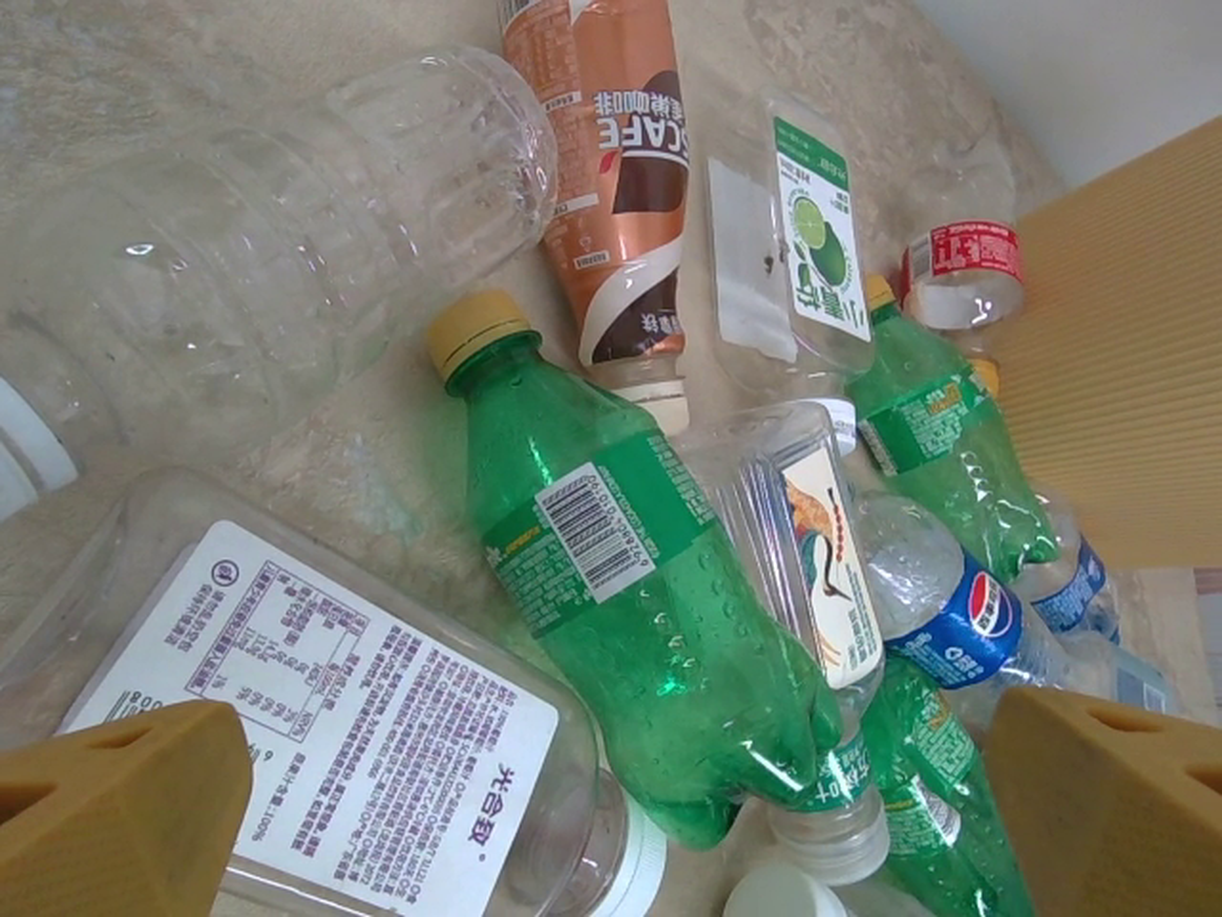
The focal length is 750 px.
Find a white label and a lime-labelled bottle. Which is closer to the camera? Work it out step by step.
White label: pixel (396, 753), depth: about 15.9 cm
Lime-labelled bottle: pixel (930, 421), depth: about 34.4 cm
Depths: 15.9 < 34.4
Closer: white label
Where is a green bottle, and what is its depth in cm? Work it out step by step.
Pixel: (608, 549)
Edges: (526, 619), (704, 500)
Span in pixels = sqrt((704 - 526)^2 + (619 - 500)^2) = 214 px
Physical span: about 5.6 cm
Depth = focal length * physical span / span in pixels = 750 * 5.6 / 214 = 19.6 cm
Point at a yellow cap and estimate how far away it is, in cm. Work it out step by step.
Pixel: (485, 316)
Edges: (431, 353), (514, 302)
Span in pixels = sqrt((514 - 431)^2 + (353 - 302)^2) = 97 px
Physical span: about 2.8 cm
Depth = focal length * physical span / span in pixels = 750 * 2.8 / 97 = 21.6 cm
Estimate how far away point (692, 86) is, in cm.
35.1
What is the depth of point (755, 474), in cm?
22.1
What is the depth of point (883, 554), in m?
0.297
